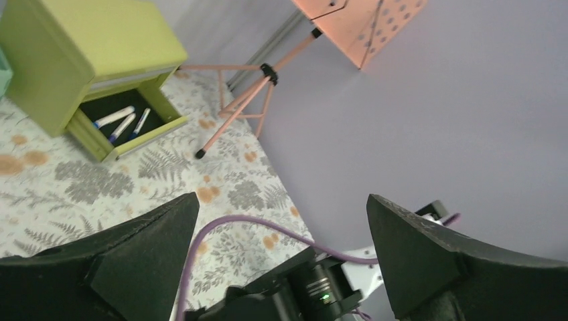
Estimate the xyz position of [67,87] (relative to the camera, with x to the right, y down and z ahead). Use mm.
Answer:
(-349, -123, 457)

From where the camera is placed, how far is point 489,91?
2.436 ft

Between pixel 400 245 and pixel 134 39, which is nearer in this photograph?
pixel 400 245

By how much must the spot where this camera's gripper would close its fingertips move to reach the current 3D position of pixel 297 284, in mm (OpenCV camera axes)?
(17, 127, 196)

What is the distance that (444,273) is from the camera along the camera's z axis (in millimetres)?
76

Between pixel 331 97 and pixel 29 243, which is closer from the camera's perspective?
pixel 29 243

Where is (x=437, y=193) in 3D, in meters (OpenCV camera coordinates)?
(0.431, 0.085, 0.810)

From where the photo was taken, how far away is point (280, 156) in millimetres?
1068

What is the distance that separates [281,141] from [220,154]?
27.9 centimetres

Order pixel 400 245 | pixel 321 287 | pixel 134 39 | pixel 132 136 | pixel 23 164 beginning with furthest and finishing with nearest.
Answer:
pixel 132 136 → pixel 134 39 → pixel 23 164 → pixel 321 287 → pixel 400 245

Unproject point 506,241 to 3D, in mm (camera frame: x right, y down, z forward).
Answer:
(567, 199, 732)

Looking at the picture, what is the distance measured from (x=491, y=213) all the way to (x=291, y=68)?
2.495 feet

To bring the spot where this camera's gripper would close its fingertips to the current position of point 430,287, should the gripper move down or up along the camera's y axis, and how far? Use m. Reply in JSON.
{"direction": "down", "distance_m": 0.018}

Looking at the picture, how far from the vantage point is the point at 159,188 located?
24.41 inches

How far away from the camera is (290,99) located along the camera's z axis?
1044 mm

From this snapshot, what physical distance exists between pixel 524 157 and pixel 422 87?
12.11 inches

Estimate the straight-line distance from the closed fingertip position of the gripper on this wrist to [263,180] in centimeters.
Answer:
80.5

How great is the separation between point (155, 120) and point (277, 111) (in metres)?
0.475

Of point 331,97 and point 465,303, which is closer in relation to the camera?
point 465,303

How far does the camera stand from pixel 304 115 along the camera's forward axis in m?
1.017

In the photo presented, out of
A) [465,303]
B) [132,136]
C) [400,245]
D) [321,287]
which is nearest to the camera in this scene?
[465,303]

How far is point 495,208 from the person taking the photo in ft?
2.430

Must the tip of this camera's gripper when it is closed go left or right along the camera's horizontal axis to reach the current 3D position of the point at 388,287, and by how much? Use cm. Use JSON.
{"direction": "right", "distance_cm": 4.5}

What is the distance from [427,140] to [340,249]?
44.1cm

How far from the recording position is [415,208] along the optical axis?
2.750 ft

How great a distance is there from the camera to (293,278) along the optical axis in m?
0.350

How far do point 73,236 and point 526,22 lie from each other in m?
1.067
